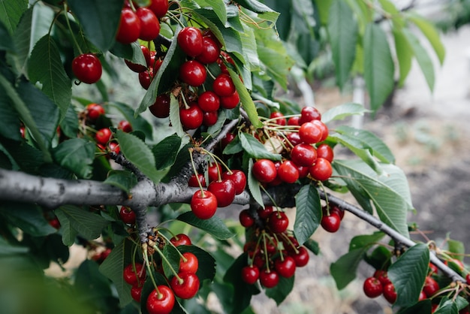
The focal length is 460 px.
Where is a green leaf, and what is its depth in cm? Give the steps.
Pixel: (378, 65)
Endpoints: (373, 22), (376, 110)
Span in pixels = sqrt((376 - 373)**2 + (110 - 22)**2) = 88 px
Actual span ~ 10.8 cm
Depth = focal length * actual span / span in pixels = 460 * 10.8 / 88 = 56.5 cm
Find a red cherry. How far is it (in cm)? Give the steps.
Pixel: (128, 27)
Endpoints: (126, 43), (130, 9)
Span in pixels = sqrt((130 - 126)**2 + (43 - 9)**2) = 34 px
Actual span ~ 2.0 cm
Depth = focal length * actual span / span in pixels = 460 * 2.0 / 34 = 27.1 cm
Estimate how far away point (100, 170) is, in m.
0.390
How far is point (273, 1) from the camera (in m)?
0.493
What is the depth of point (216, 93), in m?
0.337
